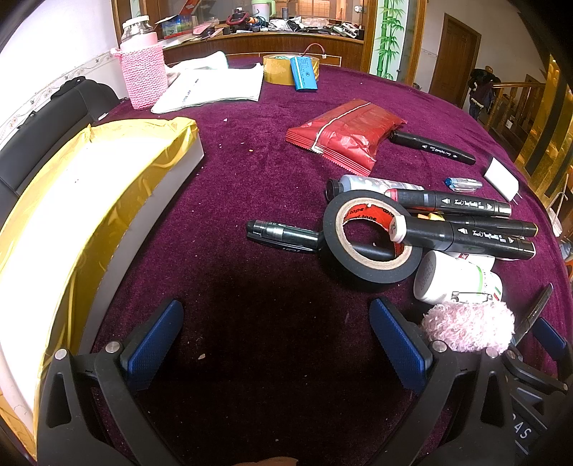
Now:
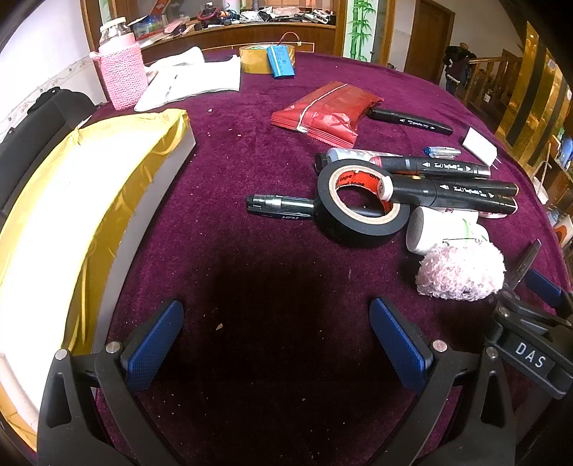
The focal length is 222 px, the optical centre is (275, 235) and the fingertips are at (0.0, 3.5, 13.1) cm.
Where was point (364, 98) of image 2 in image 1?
[386, 119]
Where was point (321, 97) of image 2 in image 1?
[341, 116]
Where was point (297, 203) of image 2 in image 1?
[300, 235]
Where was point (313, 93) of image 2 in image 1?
[333, 111]
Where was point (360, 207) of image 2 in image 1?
[369, 243]
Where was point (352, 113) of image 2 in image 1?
[373, 136]
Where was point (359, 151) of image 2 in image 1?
[375, 180]
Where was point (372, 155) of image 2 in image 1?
[388, 186]
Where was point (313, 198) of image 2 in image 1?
[318, 231]
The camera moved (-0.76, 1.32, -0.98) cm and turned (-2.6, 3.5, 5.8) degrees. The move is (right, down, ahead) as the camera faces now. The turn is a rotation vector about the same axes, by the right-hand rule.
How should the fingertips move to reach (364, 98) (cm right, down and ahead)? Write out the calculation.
Match in image 1: (386, 119)
Lens distortion: too large to triangulate
Estimated depth: about 21.9 cm
Right of the camera: about 10.9 cm
Down from the camera: about -17.0 cm
Offset = (right, down, depth) - fingertips = (10.9, -17.0, 21.9) - (0.0, 3.5, 13.1) = (10.9, -20.5, 8.8) cm
Between the fingers? no
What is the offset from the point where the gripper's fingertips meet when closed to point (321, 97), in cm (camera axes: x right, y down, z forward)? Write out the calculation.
Match in image 1: (341, 116)
Lens distortion: too large to triangulate
Estimated depth: about 20.2 cm
Right of the camera: about 4.9 cm
Down from the camera: about -14.9 cm
Offset = (right, down, depth) - fingertips = (4.9, -14.9, 20.2) - (0.0, 3.5, 13.1) = (4.9, -18.4, 7.1) cm
Between the fingers? no
